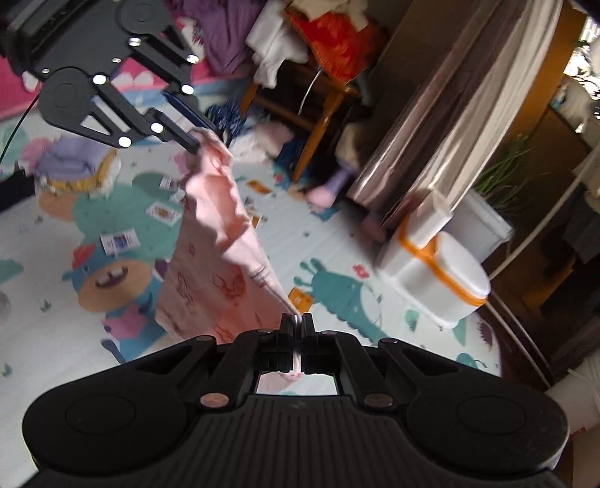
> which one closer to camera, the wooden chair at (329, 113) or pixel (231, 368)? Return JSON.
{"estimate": "pixel (231, 368)"}
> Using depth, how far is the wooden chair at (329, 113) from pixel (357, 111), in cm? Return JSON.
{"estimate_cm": 28.8}
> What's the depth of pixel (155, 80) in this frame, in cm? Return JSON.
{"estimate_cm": 76.6}
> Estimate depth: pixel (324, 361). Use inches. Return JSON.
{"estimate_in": 3.9}
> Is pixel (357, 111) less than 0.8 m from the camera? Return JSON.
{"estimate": false}
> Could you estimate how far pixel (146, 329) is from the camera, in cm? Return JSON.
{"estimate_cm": 43.9}
